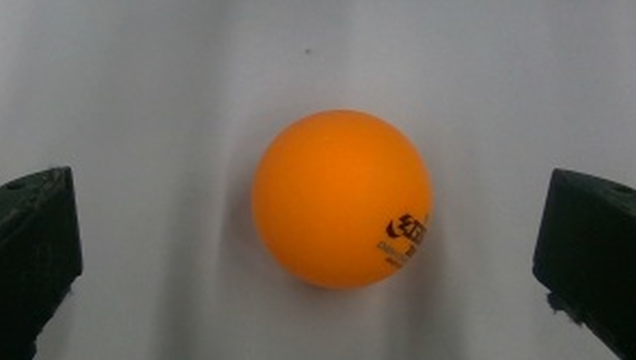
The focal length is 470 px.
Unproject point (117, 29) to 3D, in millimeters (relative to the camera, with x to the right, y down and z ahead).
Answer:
(-64, -48, 140)

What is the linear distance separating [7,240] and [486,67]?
132mm

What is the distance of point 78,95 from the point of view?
0.13 m

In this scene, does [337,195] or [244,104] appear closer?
[337,195]

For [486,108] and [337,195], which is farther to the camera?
[486,108]

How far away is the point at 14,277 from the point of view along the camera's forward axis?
62 mm

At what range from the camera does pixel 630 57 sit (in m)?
0.15

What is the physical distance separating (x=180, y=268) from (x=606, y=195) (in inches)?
3.79

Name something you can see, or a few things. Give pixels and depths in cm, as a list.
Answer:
- white table (132, 24): 14.1 cm
- orange ball (341, 197): 9.4 cm

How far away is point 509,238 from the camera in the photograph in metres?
0.13

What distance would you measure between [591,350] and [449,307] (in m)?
0.04

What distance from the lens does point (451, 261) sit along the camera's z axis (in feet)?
0.43

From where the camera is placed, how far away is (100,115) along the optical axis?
0.13 m

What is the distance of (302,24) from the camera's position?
14.4 centimetres

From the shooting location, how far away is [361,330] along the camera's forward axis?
0.12 metres

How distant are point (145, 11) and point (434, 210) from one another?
0.11 metres

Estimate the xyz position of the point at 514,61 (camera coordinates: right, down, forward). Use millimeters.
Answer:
(58, -36, 146)

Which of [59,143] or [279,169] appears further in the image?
[59,143]
